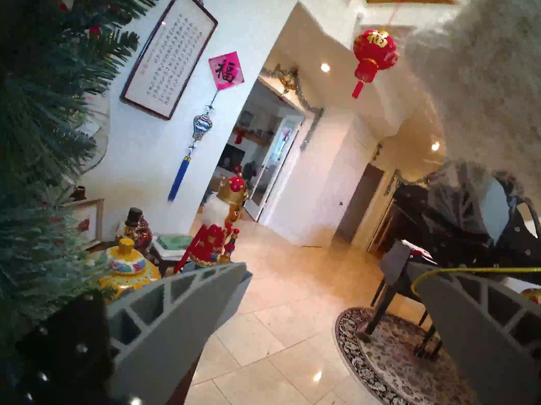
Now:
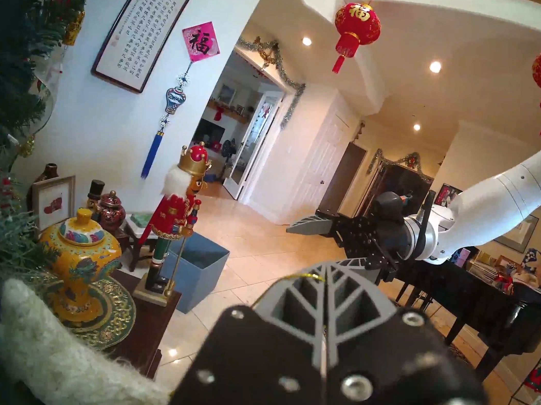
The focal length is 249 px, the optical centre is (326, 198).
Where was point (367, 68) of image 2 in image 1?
[386, 91]
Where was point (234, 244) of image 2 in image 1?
[257, 266]
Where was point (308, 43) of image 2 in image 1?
[326, 69]
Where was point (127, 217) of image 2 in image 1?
[153, 239]
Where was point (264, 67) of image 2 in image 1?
[285, 93]
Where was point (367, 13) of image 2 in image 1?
[385, 39]
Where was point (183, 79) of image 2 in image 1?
[210, 106]
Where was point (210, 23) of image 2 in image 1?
[235, 53]
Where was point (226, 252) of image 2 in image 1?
[249, 274]
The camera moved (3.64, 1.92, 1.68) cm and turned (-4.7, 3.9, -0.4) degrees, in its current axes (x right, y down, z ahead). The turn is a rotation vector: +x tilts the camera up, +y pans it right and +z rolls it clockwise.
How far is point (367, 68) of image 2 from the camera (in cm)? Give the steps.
Same point in image 1: (386, 91)
Lens distortion: small
Corrected for the turn = (386, 91) rotated by (4.7, -3.9, 0.4) degrees = (371, 68)
Disparity in x = 371 - 367 = 4 px, too small to triangulate
Depth by eye ~ 302.2 cm
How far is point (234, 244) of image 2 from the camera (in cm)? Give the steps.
Same point in image 1: (257, 266)
Lens distortion: small
Corrected for the turn = (257, 266) rotated by (4.7, -3.9, 0.4) degrees = (239, 245)
Disparity in x = 239 - 234 = 5 px, too small to triangulate
Depth by eye ~ 264.6 cm
